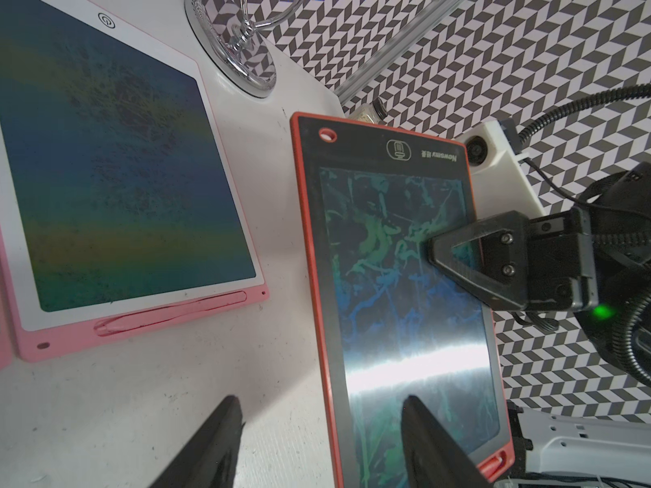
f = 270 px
**Question:** Determine the axial distance between the fingertips and the red-framed writing tablet at 402,295.
**Answer:** 7.8 cm

**Question:** Horizontal alignment with the red-framed writing tablet at 402,295 requires moving which way, left or right?
**Answer:** Right

